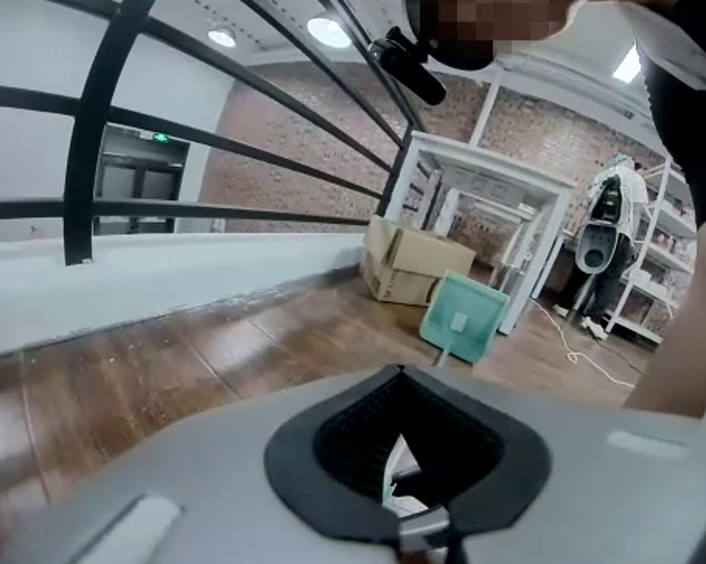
Depth comparison of pixel [338, 165] and the pan at [464, 316]: the farther is pixel [338, 165].
Pixel [560, 289] appears at a camera distance of 2.17 meters.
Pixel [346, 52] has a depth from the camera of 2.81 meters.
